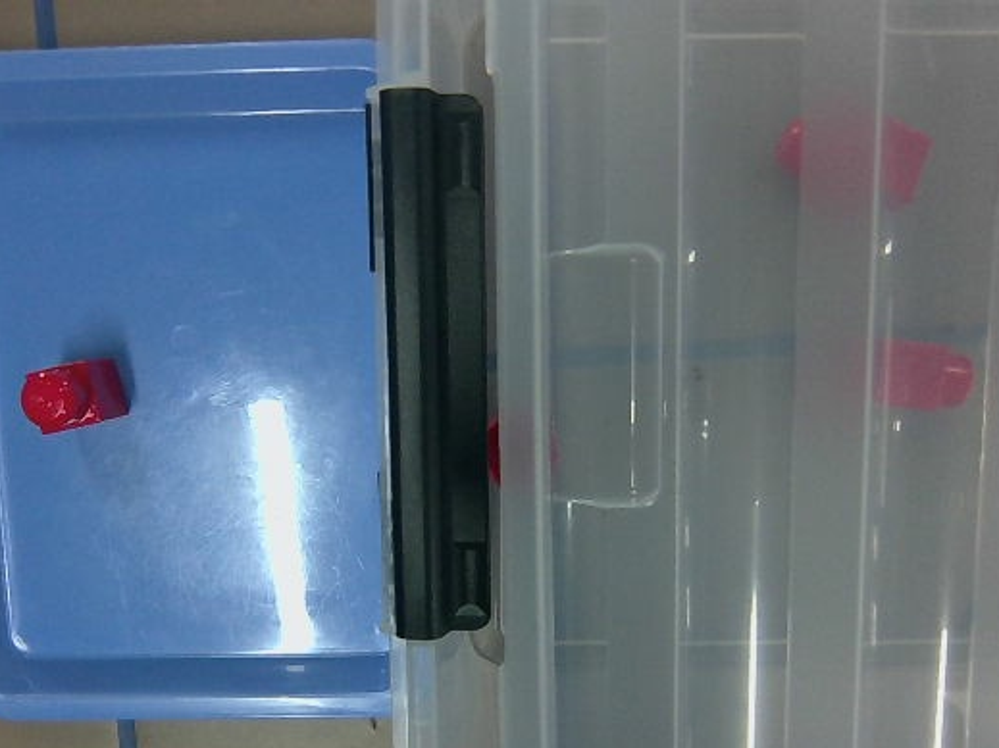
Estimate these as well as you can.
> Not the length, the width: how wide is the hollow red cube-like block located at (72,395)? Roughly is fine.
3 centimeters
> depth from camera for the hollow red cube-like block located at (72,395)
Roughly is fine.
42 centimeters
